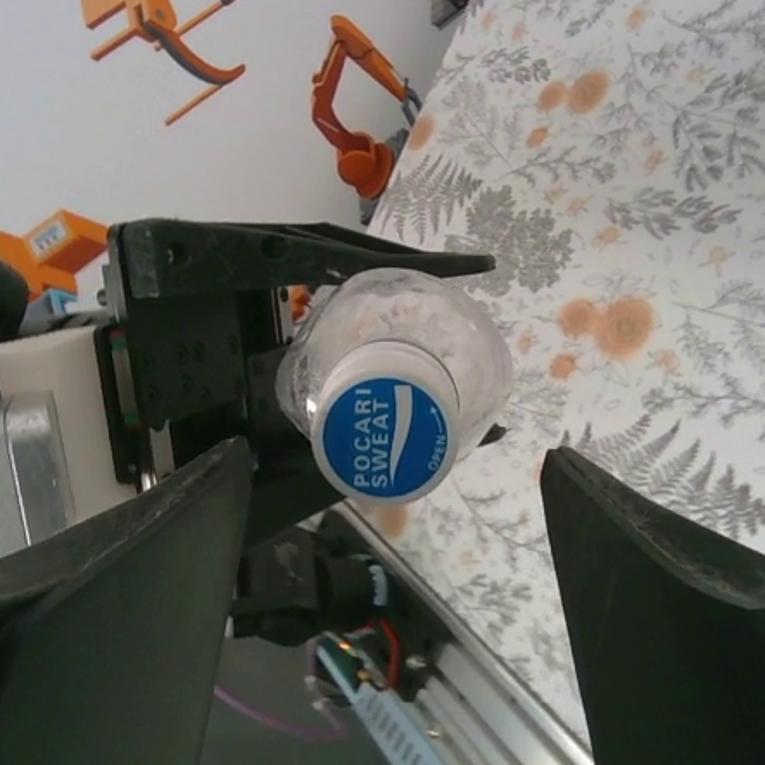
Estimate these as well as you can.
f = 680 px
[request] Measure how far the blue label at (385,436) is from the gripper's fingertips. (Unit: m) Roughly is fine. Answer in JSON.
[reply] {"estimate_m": 0.02}
